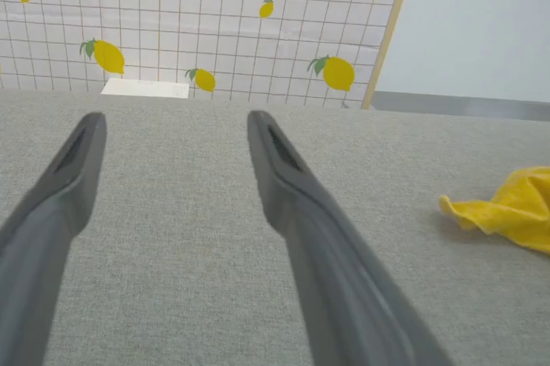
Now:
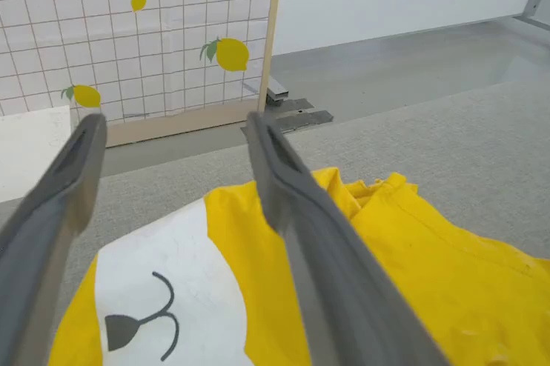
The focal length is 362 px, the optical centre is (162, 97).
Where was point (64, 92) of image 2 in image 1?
[188, 72]
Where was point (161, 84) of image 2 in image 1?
[268, 85]
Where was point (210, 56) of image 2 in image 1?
[317, 70]
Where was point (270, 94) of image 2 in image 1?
hidden
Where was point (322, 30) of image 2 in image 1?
[439, 77]
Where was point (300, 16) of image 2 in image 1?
[417, 59]
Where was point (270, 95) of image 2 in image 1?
hidden
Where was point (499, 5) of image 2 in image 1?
out of view
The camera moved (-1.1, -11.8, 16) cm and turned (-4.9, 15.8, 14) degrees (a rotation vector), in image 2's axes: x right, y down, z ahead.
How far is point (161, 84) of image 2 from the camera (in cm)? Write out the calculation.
In image 1: (268, 85)
Lens distortion: small
Corrected for the turn = (268, 85) rotated by (4.9, -15.8, -14) degrees = (157, 42)
Disparity in y = 42 − 84 = -42 px
Pixels from centre = 42 − 97 = -55 px
Depth = (focal length × move down − pixels from centre × move ahead) / disparity = (362 × (-11.8) − (-55) × 16) / (-42) = (-4271.6 − (-880)) / (-42) = -3391.6 / (-42) = 80.8 cm
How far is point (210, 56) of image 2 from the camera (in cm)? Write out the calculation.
In image 1: (317, 70)
Lens distortion: small
Corrected for the turn = (317, 70) rotated by (4.9, -15.8, -14) degrees = (197, 19)
Disparity in y = 19 − 56 = -37 px
Pixels from centre = 19 − 97 = -78 px
Depth = (focal length × move down − pixels from centre × move ahead) / disparity = (362 × (-11.8) − (-78) × 16) / (-37) = (-4271.6 − (-1248)) / (-37) = -3023.6 / (-37) = 81.7 cm
